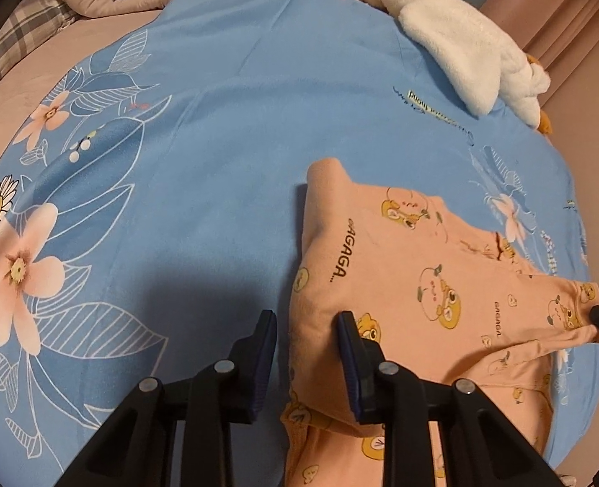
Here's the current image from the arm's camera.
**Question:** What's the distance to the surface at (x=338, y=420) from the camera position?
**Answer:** I'd estimate 98 millimeters.

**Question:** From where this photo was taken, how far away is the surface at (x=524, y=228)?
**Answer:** Looks like 279 millimeters.

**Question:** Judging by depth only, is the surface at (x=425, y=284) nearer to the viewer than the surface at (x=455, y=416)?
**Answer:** No.

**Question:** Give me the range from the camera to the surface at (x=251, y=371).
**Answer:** The camera is 74 millimeters from the surface at (x=251, y=371).

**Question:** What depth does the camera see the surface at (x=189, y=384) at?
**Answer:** I'd estimate 71 millimeters.

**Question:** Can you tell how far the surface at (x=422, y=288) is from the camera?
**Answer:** Its depth is about 162 millimeters.

